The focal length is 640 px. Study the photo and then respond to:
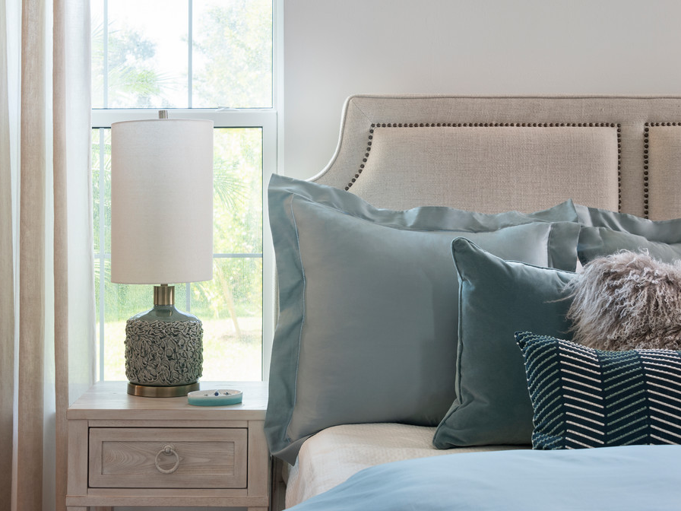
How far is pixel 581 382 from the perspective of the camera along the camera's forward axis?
1.02m

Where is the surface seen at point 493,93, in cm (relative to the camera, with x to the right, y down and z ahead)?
(47, -50, 197)

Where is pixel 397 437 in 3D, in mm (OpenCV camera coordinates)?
(116, 373, 1316)

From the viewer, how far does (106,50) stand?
211cm

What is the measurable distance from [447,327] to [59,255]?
3.76ft

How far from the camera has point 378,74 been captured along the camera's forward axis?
2046 mm

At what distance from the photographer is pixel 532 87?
2044mm

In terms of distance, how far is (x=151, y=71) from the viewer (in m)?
2.11

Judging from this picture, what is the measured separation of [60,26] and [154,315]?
2.93ft

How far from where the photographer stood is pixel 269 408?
60.8 inches

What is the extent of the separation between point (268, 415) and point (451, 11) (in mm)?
1364

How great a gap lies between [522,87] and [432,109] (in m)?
0.36

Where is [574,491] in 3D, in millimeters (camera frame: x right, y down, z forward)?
(277, 279, 756)

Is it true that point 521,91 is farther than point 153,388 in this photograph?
Yes

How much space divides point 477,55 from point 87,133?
4.05ft

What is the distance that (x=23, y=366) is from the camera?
185 cm

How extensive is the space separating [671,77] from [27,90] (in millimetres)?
1971

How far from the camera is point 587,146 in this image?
6.05 ft

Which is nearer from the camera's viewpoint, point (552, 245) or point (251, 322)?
point (552, 245)

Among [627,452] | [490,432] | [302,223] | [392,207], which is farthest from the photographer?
[392,207]

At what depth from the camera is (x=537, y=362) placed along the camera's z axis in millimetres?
1054

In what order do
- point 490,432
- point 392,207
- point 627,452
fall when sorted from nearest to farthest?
point 627,452 < point 490,432 < point 392,207

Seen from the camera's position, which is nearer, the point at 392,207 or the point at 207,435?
the point at 207,435
